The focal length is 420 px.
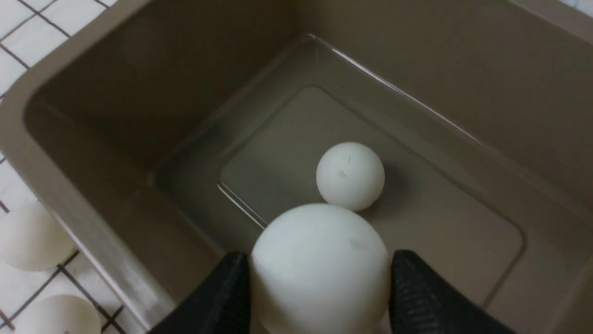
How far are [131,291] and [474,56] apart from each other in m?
0.220

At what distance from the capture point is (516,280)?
9.55 inches

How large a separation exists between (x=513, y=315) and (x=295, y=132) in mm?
174

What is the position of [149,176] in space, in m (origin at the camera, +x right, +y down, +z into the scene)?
(-0.105, 0.001, 0.282)

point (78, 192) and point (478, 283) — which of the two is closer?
point (78, 192)

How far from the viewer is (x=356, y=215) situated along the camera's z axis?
12.0cm

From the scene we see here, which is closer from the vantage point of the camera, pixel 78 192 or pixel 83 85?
pixel 78 192

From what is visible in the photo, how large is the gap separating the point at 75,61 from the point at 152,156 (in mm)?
81

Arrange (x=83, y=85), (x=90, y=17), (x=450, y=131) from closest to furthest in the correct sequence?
(x=83, y=85), (x=450, y=131), (x=90, y=17)

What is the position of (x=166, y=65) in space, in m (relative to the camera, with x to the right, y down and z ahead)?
(-0.085, -0.067, 0.256)

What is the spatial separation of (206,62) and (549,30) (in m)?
0.199

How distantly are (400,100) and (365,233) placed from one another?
20.5cm

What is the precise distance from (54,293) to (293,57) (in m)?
0.226

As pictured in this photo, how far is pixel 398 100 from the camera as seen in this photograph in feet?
0.989

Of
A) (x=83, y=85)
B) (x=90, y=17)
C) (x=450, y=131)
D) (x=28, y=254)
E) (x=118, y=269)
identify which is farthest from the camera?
(x=90, y=17)

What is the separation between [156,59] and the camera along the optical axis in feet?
0.819

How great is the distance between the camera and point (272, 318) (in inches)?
4.21

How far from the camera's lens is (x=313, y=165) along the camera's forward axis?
0.282 metres

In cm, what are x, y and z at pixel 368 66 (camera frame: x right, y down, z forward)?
(4.7, -8.1, 31.5)

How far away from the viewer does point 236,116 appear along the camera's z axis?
30.2cm

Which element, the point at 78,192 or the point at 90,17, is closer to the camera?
the point at 78,192

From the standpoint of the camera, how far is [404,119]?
29.4cm

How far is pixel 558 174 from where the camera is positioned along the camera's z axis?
26.2 centimetres
